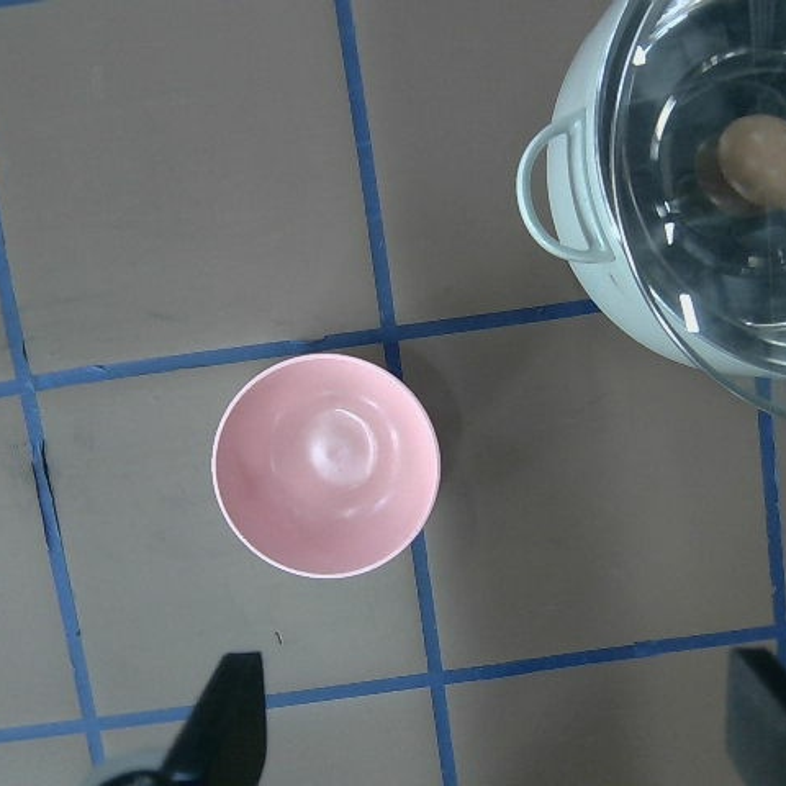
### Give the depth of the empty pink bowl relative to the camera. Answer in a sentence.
The range from the camera to the empty pink bowl is 49.5 centimetres.

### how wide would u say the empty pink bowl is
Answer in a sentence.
The empty pink bowl measures 13.5 centimetres across.

